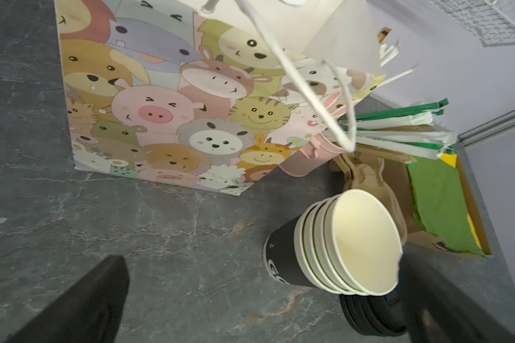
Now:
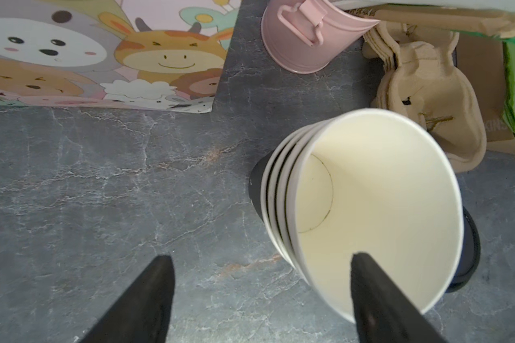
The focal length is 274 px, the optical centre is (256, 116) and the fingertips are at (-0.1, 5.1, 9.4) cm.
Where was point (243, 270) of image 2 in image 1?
[259, 321]
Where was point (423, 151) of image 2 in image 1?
[385, 223]
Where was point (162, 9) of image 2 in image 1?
[283, 136]
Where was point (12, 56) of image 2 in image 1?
[194, 146]
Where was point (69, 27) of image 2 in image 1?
[239, 137]
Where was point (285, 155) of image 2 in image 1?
[315, 213]
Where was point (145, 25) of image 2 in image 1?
[270, 140]
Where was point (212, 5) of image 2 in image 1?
[303, 137]
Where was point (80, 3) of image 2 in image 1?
[256, 129]
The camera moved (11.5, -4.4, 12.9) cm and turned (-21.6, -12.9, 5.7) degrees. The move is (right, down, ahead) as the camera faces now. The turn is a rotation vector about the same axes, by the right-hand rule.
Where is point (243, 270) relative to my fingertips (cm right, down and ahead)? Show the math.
In image 1: (259, 321)
Lens distortion: small
Without the rotation = (259, 321) rotated by (21.6, 12.9, -5.7) degrees = (329, 190)
Shift in x = 329 - 243 = 86 px
Pixels from centre = 329 - 256 = 73 px
Depth = (focal length · move right - pixels from centre · move ahead) / shift = (274 · 11.5 - 73 · 12.9) / 86 = (3151 - 941.7) / 86 = 2209.3 / 86 = 25.7 cm
Right of the camera ≈ -1.3 cm
Down from the camera ≈ 13.5 cm
From the fingertips = (right, down, depth) - fingertips = (-1.3, 13.5, 25.7) - (-0.1, 5.1, 9.4) = (-1.2, 8.4, 16.3) cm
Between the fingers? no
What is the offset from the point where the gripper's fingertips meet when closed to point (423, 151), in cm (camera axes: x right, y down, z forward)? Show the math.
In image 1: (385, 223)
Lens distortion: small, but non-square pixels can throw off triangulation
Estimated depth ≈ 14.1 cm
Right of the camera = (x - centre x) · depth / focal length = (423 - 256) · 14.1 / 274 = 8.6 cm
Down from the camera = (y - centre y) · depth / focal length = (151 - 116) · 14.1 / 274 = 1.8 cm
From the fingertips = (right, down, depth) - fingertips = (8.6, 1.8, 14.1) - (-0.1, 5.1, 9.4) = (8.7, -3.3, 4.7) cm
Between the fingers? no
